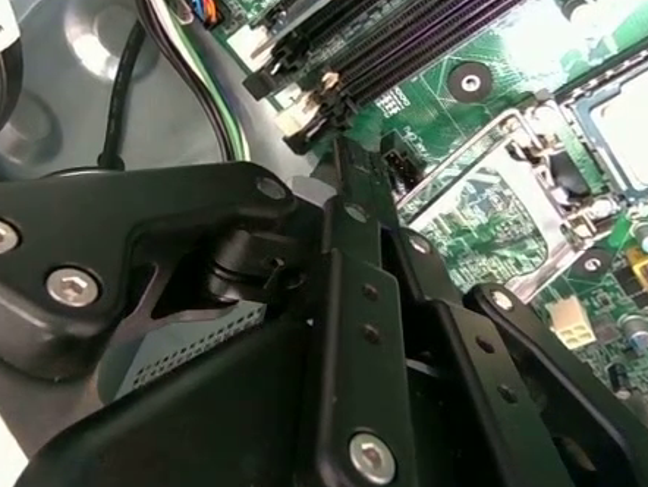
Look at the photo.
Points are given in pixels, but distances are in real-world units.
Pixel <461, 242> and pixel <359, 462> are 5 in apart.
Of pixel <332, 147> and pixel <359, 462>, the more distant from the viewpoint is pixel <332, 147>.
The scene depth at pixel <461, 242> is 8 in.
